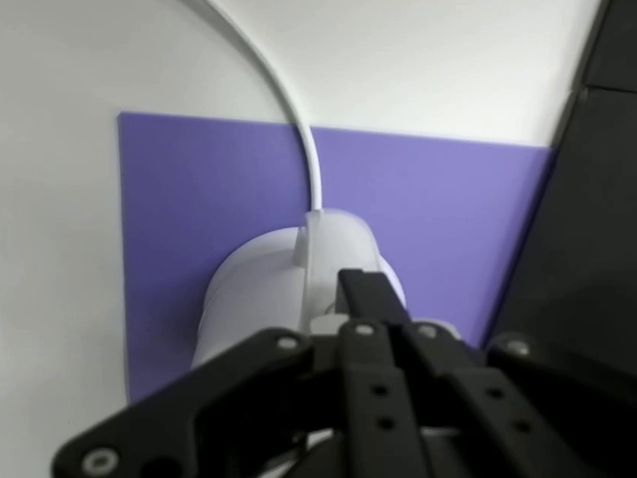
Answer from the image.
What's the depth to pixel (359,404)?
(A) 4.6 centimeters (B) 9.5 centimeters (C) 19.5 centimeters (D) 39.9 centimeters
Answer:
B
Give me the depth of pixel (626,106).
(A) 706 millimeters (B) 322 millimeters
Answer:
B
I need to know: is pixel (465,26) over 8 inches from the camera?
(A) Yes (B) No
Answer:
A
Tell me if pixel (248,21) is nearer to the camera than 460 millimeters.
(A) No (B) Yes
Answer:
B
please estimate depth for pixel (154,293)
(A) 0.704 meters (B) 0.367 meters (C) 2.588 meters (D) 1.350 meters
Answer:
B
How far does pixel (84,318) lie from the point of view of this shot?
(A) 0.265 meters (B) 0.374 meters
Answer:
B
